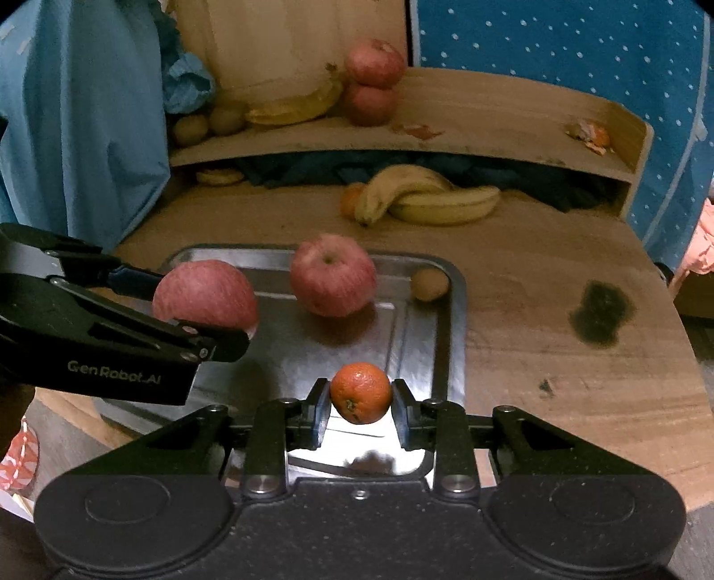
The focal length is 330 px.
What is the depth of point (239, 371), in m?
0.24
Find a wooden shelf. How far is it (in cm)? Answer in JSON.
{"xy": [490, 133], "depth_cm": 35.1}
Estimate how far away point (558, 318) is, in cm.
24.7
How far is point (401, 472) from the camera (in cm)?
18.3
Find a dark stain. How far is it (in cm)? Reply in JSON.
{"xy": [600, 310], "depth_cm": 24.6}
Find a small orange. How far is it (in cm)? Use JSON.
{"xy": [361, 391], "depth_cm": 13.4}
